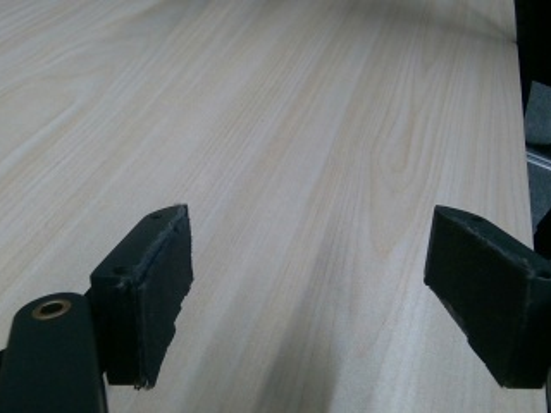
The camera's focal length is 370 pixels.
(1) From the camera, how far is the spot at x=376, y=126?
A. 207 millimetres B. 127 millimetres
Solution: A. 207 millimetres
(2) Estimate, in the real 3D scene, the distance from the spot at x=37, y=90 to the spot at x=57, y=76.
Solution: 14 millimetres
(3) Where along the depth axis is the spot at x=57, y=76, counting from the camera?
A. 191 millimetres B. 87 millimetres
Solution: A. 191 millimetres
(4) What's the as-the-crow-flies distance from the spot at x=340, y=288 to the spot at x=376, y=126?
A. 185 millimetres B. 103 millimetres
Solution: B. 103 millimetres
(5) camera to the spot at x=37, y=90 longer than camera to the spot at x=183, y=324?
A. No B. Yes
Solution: B. Yes
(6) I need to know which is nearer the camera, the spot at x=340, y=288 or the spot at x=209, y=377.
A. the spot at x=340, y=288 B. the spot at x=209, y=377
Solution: B. the spot at x=209, y=377
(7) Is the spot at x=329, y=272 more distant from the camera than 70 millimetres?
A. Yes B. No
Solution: A. Yes
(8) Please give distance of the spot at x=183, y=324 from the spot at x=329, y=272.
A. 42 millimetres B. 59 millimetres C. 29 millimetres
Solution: B. 59 millimetres
